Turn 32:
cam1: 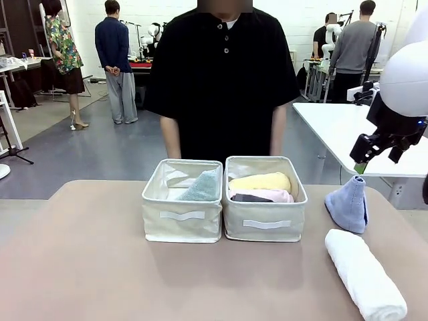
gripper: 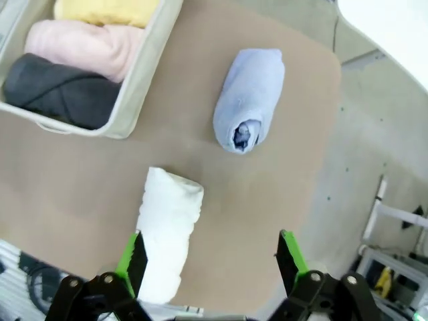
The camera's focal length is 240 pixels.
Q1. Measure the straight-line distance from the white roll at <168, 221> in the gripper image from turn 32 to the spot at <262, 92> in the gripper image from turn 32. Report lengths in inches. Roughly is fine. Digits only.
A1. 9

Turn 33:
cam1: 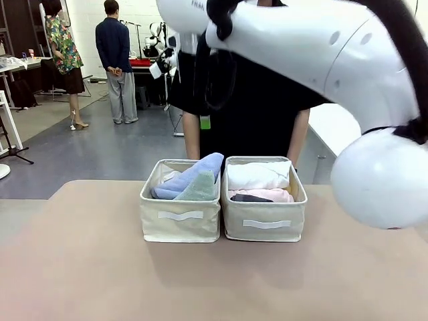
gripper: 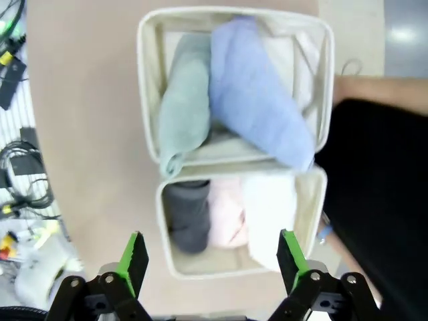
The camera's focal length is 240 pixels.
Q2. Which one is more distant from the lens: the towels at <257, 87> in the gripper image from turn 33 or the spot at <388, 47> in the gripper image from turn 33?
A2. spot at <388, 47> in the gripper image from turn 33

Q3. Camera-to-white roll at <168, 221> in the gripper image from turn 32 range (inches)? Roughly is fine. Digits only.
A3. 13

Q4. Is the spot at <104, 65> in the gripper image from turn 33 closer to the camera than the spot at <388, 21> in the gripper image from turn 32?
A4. yes

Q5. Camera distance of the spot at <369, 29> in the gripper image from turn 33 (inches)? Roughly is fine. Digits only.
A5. 47

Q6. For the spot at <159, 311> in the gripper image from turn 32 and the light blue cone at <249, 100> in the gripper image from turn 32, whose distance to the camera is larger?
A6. spot at <159, 311> in the gripper image from turn 32

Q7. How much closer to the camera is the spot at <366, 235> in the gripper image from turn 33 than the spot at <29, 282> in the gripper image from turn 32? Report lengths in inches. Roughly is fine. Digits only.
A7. 3

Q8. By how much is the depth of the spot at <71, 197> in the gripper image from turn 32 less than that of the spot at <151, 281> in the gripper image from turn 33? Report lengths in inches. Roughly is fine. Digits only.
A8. 9

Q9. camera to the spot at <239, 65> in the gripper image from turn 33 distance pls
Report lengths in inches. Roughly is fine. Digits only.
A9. 13

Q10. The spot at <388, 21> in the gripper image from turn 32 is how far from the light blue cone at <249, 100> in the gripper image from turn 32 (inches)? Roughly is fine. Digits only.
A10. 24

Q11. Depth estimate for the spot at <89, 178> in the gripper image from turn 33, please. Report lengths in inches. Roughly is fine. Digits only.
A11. 19

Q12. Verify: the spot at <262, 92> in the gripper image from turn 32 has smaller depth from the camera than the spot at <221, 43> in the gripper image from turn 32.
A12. yes

